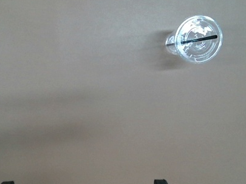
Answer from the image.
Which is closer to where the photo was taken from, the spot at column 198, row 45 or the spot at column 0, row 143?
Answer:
the spot at column 198, row 45
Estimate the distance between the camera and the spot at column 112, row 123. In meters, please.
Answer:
0.652 m
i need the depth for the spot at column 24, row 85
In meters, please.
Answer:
0.615 m
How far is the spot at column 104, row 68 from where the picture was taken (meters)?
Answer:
0.628 m
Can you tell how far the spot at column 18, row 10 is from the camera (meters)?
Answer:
0.586 m
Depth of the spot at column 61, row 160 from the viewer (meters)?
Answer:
0.656 m
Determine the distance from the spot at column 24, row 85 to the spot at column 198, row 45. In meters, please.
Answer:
0.445 m
